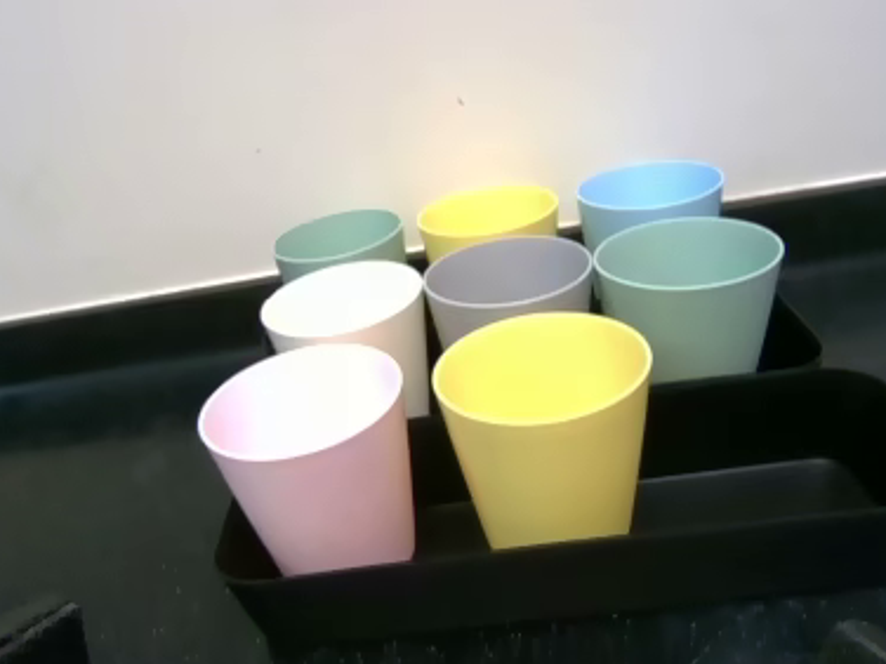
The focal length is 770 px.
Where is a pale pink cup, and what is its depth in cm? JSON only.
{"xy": [302, 417], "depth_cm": 31.2}
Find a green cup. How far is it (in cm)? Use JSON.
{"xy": [712, 288], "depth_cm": 31.1}
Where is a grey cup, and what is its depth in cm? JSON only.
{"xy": [517, 276], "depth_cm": 39.5}
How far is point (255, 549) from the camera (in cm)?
31.7
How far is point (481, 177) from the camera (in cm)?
49.6
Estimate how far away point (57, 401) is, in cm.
54.7
